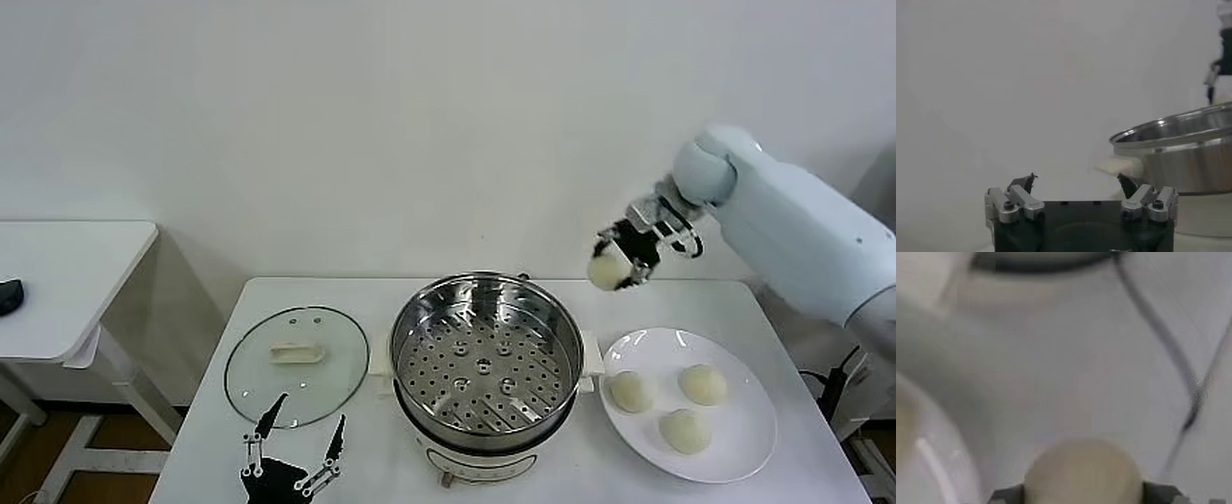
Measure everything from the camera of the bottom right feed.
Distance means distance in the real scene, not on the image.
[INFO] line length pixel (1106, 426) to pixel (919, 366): 21.1 cm
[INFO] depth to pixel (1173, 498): 20.9 cm
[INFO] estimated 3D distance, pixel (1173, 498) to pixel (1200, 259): 37.1 cm
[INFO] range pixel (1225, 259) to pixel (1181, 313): 9.2 cm
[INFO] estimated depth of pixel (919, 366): 39.4 cm
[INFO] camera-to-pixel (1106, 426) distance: 45.7 cm
